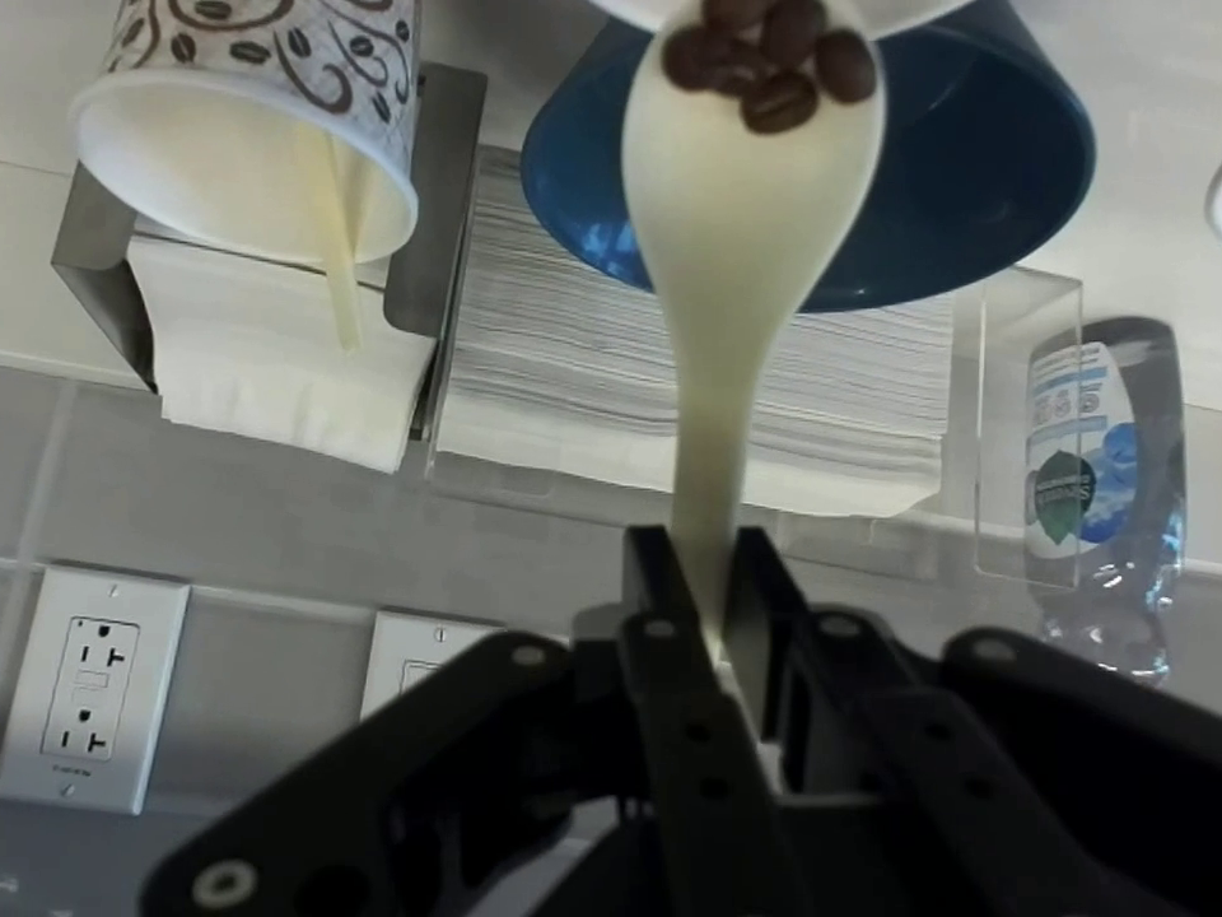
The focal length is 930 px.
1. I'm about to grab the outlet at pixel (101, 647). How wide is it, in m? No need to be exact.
0.07 meters
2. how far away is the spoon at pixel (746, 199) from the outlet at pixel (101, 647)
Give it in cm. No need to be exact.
41 centimeters
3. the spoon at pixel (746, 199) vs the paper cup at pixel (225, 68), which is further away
the paper cup
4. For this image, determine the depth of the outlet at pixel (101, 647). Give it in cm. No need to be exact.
46 centimeters
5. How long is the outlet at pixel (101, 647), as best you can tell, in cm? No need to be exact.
11 centimeters
